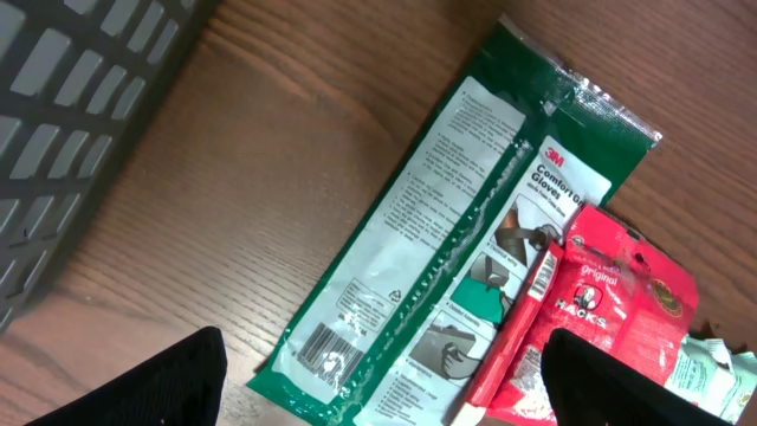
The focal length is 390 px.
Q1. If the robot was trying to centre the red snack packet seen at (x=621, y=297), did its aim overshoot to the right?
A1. No

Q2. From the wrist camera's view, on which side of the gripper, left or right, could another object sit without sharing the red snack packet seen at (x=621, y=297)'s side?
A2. Left

